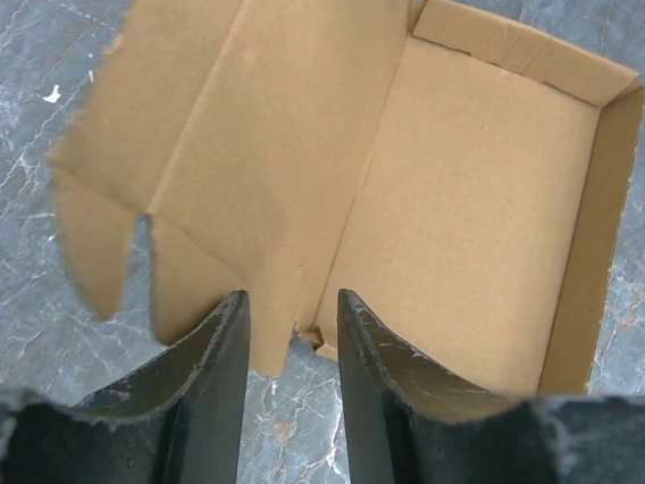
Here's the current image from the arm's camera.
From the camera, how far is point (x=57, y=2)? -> The depth is 0.268 m.
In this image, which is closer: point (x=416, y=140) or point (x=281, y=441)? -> Point (x=281, y=441), by the look of it.
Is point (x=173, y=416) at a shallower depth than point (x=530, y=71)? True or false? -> True.
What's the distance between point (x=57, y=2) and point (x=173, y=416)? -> approx 0.291 m
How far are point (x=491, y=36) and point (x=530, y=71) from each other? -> They're about 0.035 m apart.
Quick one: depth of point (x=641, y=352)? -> I'd estimate 0.291 m.
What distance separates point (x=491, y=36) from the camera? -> That's 0.290 m.
